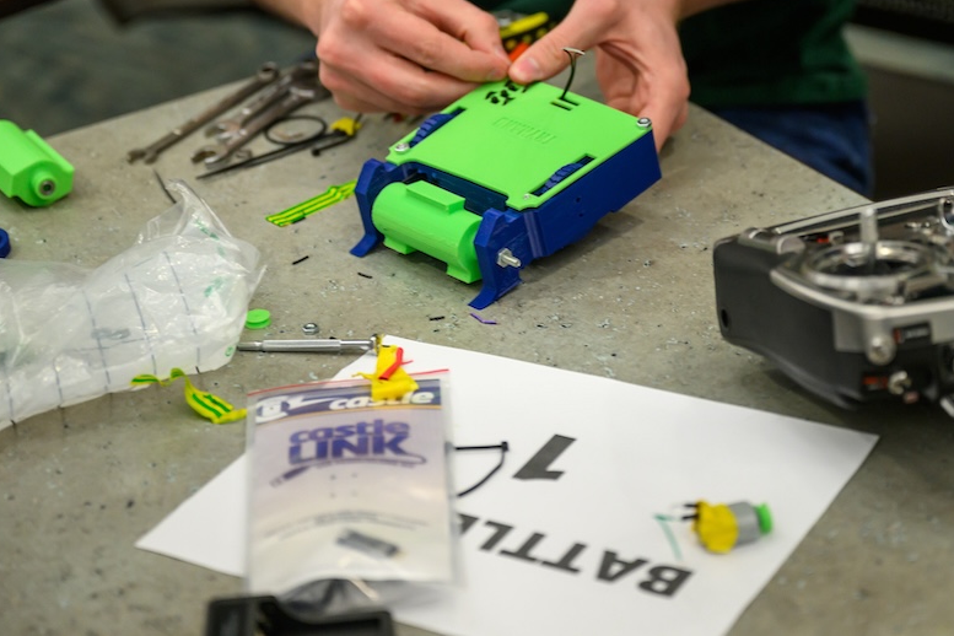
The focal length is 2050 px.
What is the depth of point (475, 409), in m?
0.935
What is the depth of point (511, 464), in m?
0.903
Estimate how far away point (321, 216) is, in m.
1.094
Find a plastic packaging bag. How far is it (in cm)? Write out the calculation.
Pixel: (349, 490)
Edge pixels: (297, 607), (421, 380)
Size in the image = √((421 - 297)² + (607 - 380)²) = 259 px
Real size ≈ 11.0 cm
Distance = focal length · real size / size in the image = 2050 · 11.0 / 259 = 87.1 cm
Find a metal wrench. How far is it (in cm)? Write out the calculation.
Pixel: (206, 114)
Edge pixels: (130, 162), (279, 69)
Size in the image = √((279 - 130)² + (162 - 69)²) = 176 px
Real size ≈ 10.2 cm
Distance = focal length · real size / size in the image = 2050 · 10.2 / 176 = 118.8 cm
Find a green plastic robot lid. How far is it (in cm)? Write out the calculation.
Pixel: (523, 140)
Edge pixels: (391, 151), (647, 129)
Size in the image = √((647 - 391)² + (151 - 129)²) = 257 px
Real size ≈ 13.3 cm
Distance = focal length · real size / size in the image = 2050 · 13.3 / 257 = 106.1 cm
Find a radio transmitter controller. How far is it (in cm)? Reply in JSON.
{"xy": [921, 295], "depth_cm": 86.9}
